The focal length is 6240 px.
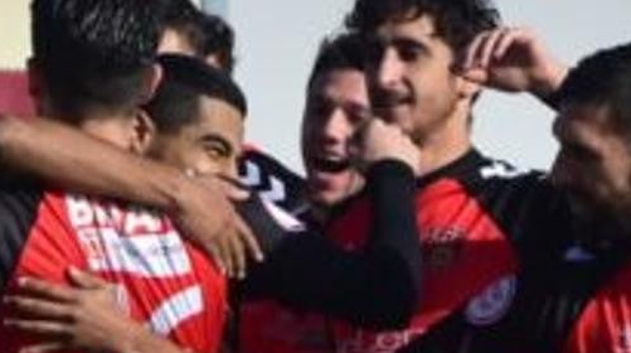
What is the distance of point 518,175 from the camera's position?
43.5 feet

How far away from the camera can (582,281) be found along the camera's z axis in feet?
38.3

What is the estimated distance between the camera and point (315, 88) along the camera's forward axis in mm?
13862

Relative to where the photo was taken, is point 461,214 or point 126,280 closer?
point 126,280

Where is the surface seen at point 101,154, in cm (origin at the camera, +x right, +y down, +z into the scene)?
(-36, -4, 1055)

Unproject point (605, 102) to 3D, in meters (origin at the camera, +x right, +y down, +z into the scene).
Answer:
(0.53, -0.13, 11.34)

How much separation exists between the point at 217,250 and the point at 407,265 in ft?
1.69

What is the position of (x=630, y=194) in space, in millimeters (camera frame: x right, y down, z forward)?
(572, 33, 11346)

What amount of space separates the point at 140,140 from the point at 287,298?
108 centimetres

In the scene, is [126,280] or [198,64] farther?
[198,64]

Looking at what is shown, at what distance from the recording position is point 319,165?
44.9ft

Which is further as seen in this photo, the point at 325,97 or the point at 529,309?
the point at 325,97

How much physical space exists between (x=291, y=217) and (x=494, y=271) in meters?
1.00

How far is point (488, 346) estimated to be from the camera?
458 inches

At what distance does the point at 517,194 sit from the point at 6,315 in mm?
2713

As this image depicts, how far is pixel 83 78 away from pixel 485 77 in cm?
227

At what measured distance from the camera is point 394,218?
37.5 feet

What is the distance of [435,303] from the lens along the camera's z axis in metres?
12.8

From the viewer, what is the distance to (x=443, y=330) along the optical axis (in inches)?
463

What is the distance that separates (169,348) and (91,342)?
0.81 feet

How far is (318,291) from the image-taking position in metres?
11.1
